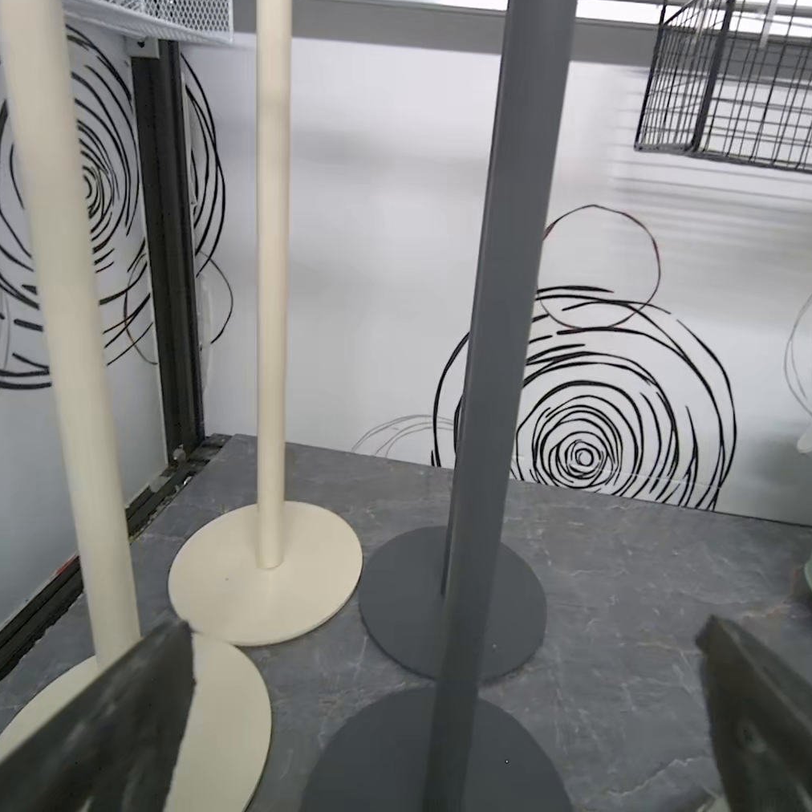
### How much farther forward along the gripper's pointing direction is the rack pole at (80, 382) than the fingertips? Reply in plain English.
The along-axis distance from the fingertips to the rack pole at (80, 382) works out to 12.1 centimeters.

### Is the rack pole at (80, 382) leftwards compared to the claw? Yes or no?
Yes.

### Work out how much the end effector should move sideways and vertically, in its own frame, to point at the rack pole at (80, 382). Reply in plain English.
The sideways and vertical offset from the gripper's axis to the rack pole at (80, 382) is 14.3 centimeters left and 2.4 centimeters down.

